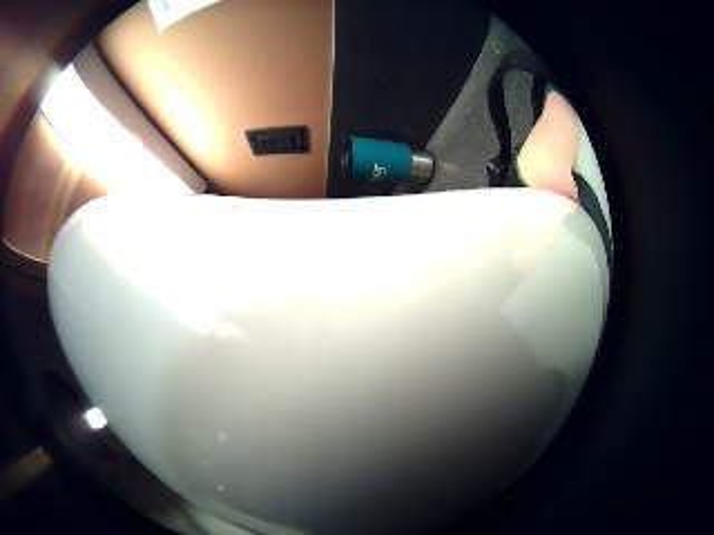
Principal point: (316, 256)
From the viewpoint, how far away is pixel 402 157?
0.255 m
